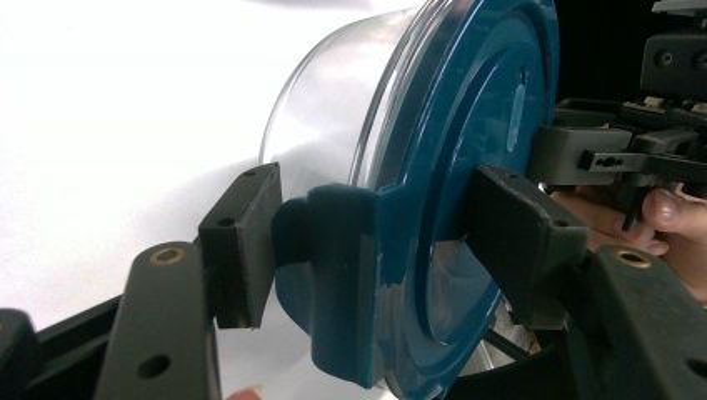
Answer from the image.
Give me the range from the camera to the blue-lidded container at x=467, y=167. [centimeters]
10.7 centimeters.

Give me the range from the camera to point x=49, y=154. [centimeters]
12.5 centimeters.

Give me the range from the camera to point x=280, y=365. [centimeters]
16.3 centimeters.

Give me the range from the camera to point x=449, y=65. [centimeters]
8.9 centimeters.

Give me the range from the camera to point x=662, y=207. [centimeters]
18.2 centimeters.

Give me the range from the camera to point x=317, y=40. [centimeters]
24.8 centimeters.

